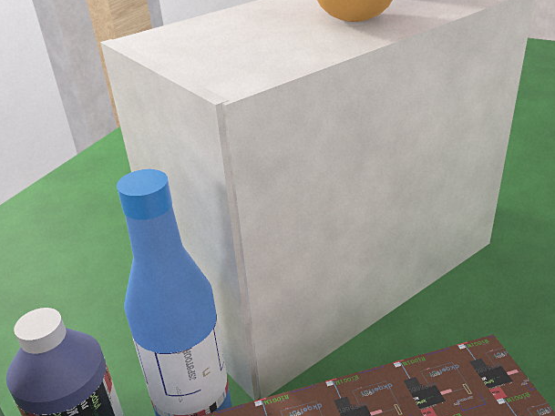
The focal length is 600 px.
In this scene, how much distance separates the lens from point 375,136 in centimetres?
45.2

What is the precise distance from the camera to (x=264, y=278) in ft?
1.444

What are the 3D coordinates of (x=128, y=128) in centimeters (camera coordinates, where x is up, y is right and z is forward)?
(6.2, -11.7, 48.1)

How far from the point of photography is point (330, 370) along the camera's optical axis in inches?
20.74

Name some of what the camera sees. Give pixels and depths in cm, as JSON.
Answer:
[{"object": "bottle", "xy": [64, 385], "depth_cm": 40.7}]

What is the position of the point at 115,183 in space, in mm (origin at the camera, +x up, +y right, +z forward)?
(32, -216, 812)

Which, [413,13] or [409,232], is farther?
[409,232]

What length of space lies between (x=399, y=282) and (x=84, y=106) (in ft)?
6.778

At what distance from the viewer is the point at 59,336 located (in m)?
0.407

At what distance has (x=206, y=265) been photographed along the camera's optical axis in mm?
467

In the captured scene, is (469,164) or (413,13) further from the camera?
(469,164)

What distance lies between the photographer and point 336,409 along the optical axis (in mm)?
430

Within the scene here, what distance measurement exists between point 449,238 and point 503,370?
0.567 feet

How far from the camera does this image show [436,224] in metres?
0.565

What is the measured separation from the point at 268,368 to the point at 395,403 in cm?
11.1

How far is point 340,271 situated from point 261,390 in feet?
0.391

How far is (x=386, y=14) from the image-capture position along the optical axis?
1.558 feet
